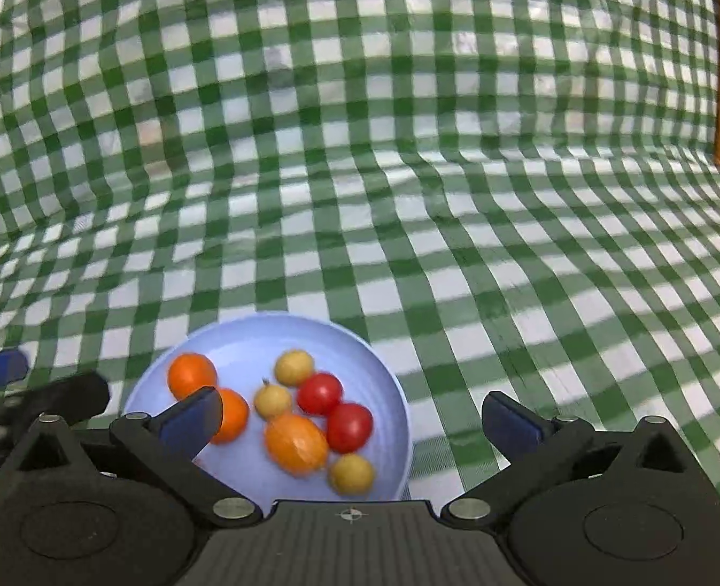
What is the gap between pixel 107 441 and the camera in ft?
0.241

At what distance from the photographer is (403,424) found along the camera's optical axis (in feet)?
0.767

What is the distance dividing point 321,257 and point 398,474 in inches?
8.70

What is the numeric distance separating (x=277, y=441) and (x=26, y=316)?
13.55 inches

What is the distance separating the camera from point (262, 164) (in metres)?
0.496

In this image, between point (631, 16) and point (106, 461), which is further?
point (631, 16)

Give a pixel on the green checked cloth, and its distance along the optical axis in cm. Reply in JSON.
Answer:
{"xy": [356, 154], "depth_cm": 50.1}

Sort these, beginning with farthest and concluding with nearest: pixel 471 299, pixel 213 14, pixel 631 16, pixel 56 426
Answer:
pixel 631 16 > pixel 213 14 > pixel 471 299 > pixel 56 426

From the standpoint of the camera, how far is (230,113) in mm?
450

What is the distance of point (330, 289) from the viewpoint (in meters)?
0.344

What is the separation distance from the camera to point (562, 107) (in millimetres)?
492

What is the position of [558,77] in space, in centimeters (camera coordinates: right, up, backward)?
(28.9, 31.2, -46.5)

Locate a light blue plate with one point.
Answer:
(387, 367)

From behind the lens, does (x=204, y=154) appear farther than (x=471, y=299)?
Yes

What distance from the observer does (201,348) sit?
28.9 centimetres

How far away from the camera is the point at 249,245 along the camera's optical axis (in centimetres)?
38.8

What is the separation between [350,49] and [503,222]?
28.0 centimetres

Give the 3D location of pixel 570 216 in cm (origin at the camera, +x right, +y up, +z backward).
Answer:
(24.6, 9.0, -41.6)

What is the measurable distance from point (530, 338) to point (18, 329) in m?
0.512
